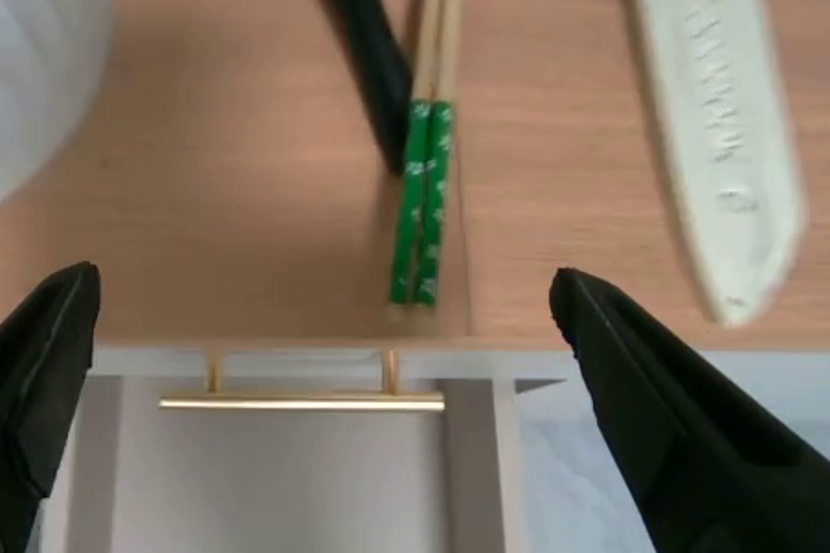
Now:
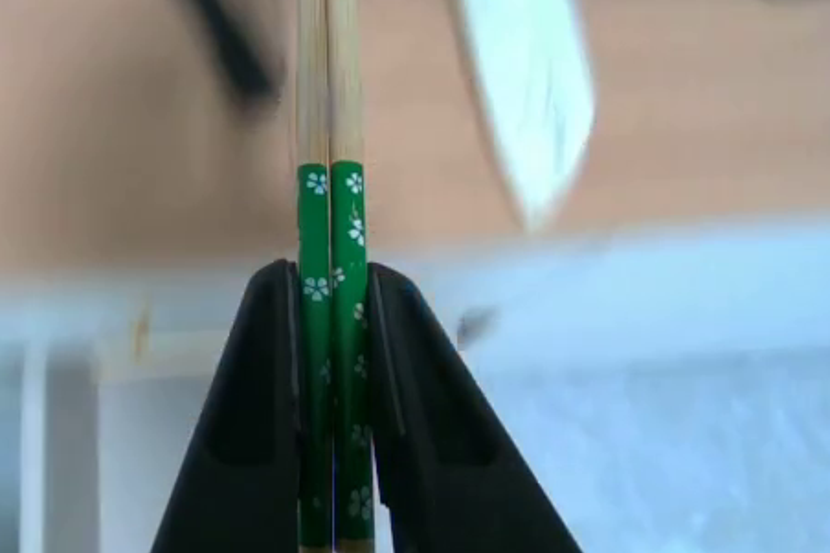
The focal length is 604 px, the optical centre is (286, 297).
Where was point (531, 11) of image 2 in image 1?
[731, 96]
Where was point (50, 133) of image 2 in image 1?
[180, 178]
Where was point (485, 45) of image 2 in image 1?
[677, 128]
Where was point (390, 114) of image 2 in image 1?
[565, 196]
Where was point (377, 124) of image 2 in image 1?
[551, 205]
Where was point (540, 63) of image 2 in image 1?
[740, 156]
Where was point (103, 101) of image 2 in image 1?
[242, 147]
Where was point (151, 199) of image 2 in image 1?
[294, 268]
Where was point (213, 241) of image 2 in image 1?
[364, 325]
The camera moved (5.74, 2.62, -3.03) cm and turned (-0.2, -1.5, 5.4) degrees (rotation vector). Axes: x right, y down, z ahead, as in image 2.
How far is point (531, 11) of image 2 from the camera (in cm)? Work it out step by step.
Match in image 1: (731, 96)
Lens distortion: small
Without the rotation = (731, 96) rotated by (0.2, 1.5, -5.4) degrees = (735, 47)
Disparity in x = 735 − 531 = 204 px
Pixels from centre = 735 − 286 = 449 px
Depth = (focal length × move right − pixels from centre × move ahead) / disparity = (604 × 5.74 − 449 × (-3.03)) / 204 = (3466.96 − (-1360.47)) / 204 = 4827.43 / 204 = 23.7 cm
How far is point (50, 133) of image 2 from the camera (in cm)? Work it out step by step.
Match in image 1: (180, 178)
Lens distortion: small
Without the rotation = (180, 178) rotated by (0.2, 1.5, -5.4) degrees = (185, 186)
Disparity in x = 185 − 50 = 135 px
Pixels from centre = 185 − 286 = -101 px
Depth = (focal length × move right − pixels from centre × move ahead) / disparity = (604 × 5.74 − (-101) × (-3.03)) / 135 = (3466.96 − 306.03) / 135 = 3160.93 / 135 = 23.4 cm
